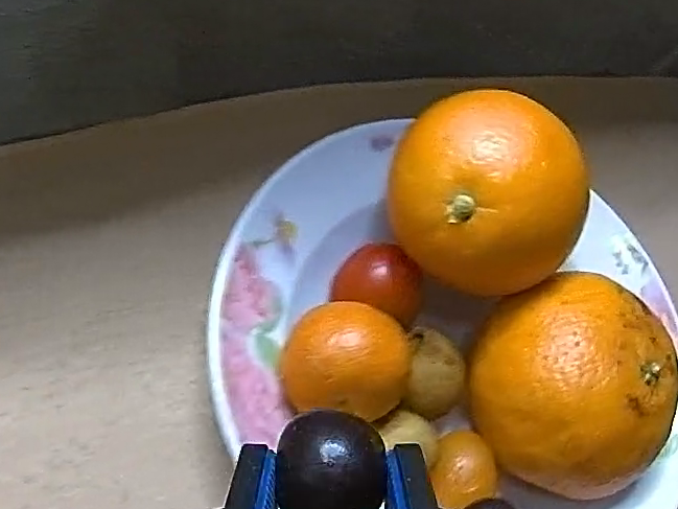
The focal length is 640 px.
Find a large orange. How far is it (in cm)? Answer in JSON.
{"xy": [486, 195], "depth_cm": 16.4}
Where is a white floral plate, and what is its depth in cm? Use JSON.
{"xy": [318, 205], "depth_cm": 20.8}
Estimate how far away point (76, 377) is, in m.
0.185
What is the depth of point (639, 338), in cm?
17.7
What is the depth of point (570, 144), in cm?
17.7
